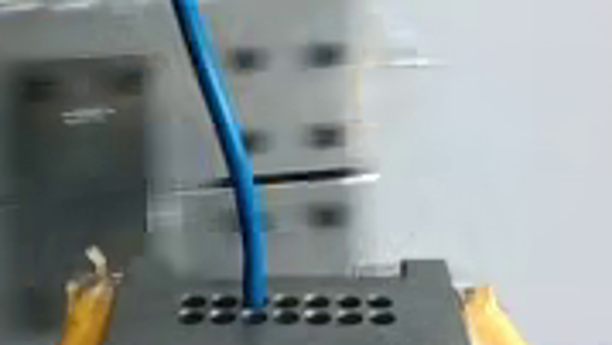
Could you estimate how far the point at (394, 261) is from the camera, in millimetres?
407
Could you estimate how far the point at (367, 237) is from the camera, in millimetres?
397
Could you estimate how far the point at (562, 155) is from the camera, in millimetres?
418
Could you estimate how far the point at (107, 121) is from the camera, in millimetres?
364
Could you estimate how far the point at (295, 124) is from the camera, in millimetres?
380
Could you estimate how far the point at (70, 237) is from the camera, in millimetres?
366
